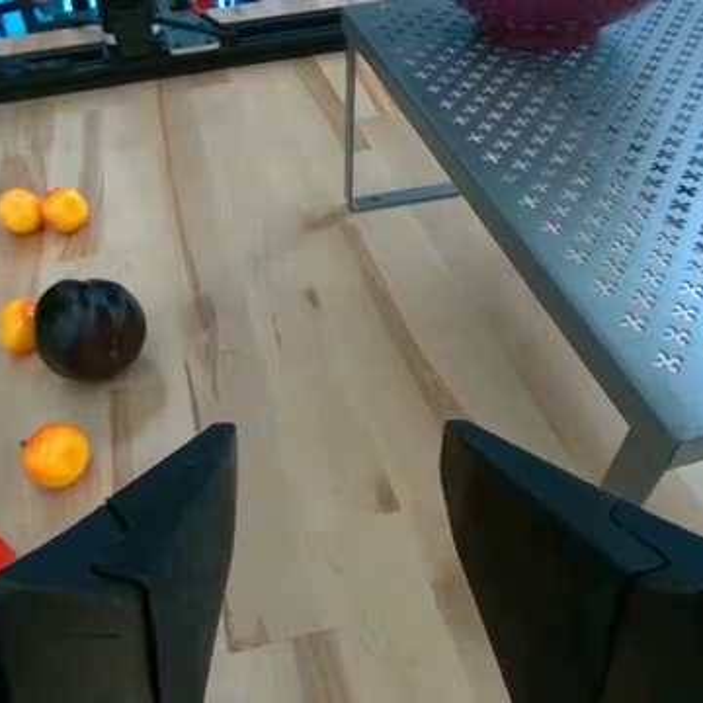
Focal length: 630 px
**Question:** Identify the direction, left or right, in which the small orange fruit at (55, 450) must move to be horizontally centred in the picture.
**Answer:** Right.

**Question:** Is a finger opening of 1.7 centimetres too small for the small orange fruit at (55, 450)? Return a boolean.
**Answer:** True

